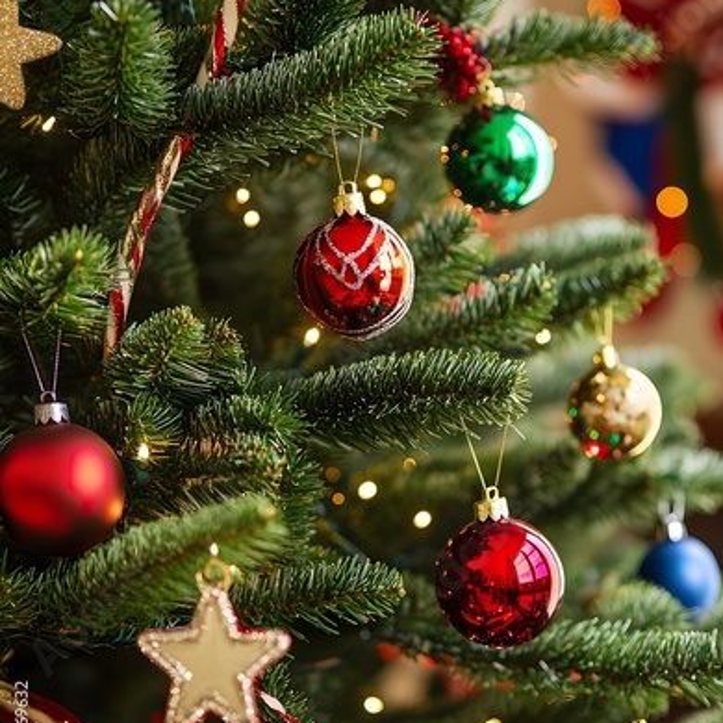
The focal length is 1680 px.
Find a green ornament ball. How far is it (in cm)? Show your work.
Location: (497, 158)
Edge pixels: (449, 138), (549, 182)
Size in the image = √((549 − 449)² + (182 − 138)²) = 109 px
Physical size ≈ 5.9 cm
Depth = focal length × physical size / size in the image = 1680 × 5.9 / 109 = 90.9 cm
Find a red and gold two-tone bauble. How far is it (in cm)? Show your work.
Location: (355, 271)
Edge pixels: (342, 184), (364, 338)
Size in the image = √((364 − 342)² + (338 − 184)²) = 156 px
Physical size ≈ 7.6 cm
Depth = focal length × physical size / size in the image = 1680 × 7.6 / 156 = 81.8 cm
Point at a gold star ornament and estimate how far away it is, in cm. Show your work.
Location: (214, 666)
Edge pixels: (201, 722), (221, 588)
Size in the image = √((221 − 201)² + (722 − 588)²) = 135 px
Physical size ≈ 6.1 cm
Depth = focal length × physical size / size in the image = 1680 × 6.1 / 135 = 75.9 cm
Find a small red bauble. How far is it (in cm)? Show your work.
Location: (499, 577)
Edge pixels: (488, 488), (507, 647)
Size in the image = √((507 − 488)² + (647 − 488)²) = 160 px
Physical size ≈ 7.9 cm
Depth = focal length × physical size / size in the image = 1680 × 7.9 / 160 = 83.0 cm
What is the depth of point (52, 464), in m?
0.758
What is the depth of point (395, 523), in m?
1.028
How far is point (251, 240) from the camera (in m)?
1.068
